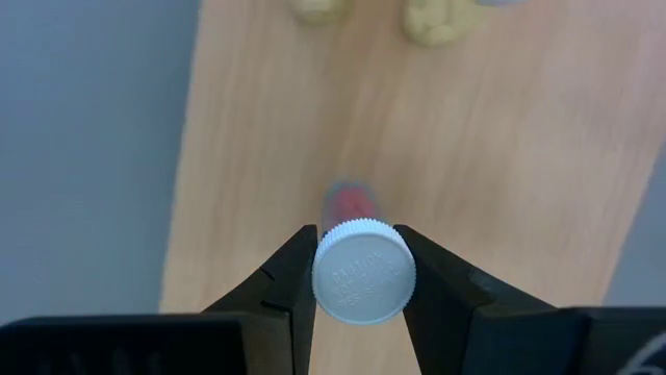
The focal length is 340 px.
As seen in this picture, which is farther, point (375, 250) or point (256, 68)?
point (256, 68)

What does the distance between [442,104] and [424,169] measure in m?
0.027

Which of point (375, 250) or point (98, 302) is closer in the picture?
point (375, 250)

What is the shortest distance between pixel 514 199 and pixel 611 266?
0.055m

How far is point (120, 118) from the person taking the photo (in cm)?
17.6

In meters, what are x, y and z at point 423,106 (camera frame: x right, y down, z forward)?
(0.037, -0.033, 0.136)

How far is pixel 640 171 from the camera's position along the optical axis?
14.1 centimetres

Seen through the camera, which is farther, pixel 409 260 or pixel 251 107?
pixel 251 107

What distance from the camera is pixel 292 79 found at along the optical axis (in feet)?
0.442

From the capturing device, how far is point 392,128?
0.452 feet

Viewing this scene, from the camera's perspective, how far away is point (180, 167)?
14.0 centimetres

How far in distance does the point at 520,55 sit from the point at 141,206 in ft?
0.640

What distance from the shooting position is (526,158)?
14.0cm

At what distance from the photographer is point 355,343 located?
154mm

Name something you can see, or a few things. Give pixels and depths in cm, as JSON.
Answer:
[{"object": "red medicine bottle", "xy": [363, 268], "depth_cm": 8.1}, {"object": "shelf", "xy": [520, 208], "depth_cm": 14.3}]

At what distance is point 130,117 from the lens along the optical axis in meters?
0.176

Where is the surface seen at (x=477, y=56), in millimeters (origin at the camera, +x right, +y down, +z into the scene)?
(58, -52, 133)

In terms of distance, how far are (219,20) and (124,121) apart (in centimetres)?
8.5
